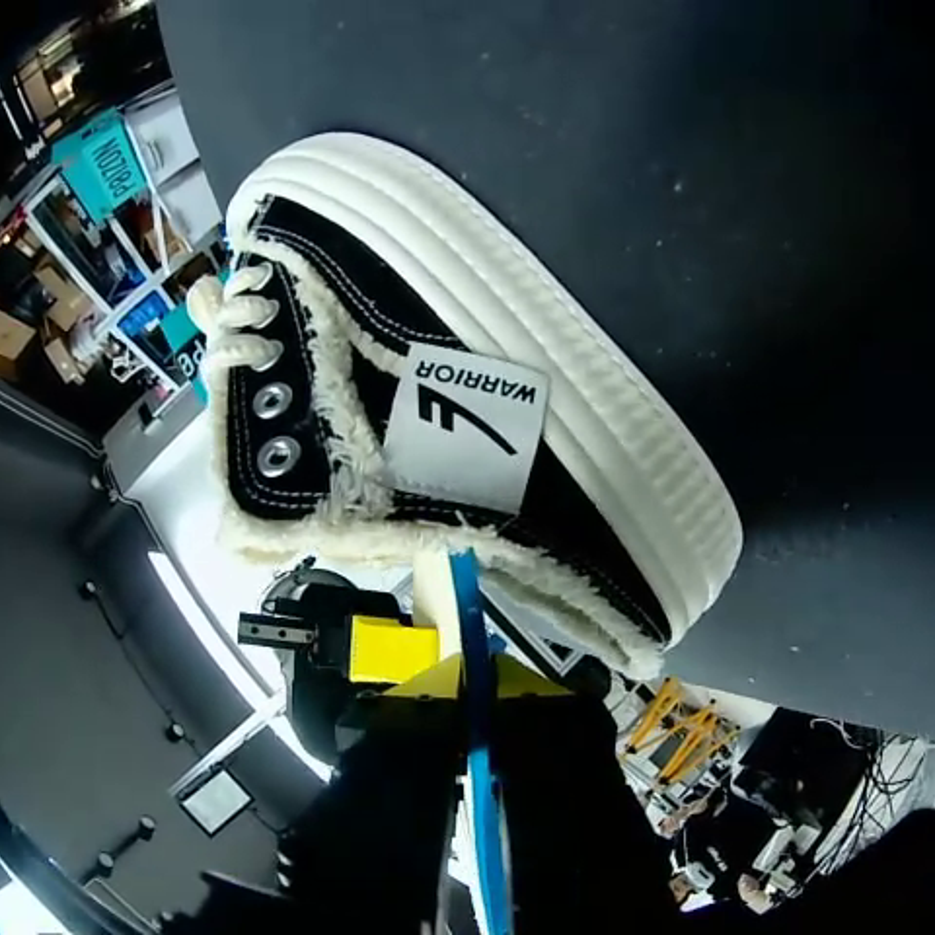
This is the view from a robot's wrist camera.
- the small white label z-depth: 3.7 inches.
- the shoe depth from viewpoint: 3.9 inches.
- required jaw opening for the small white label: 1.4 inches.
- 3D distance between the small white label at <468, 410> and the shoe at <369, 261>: 2.1 inches.
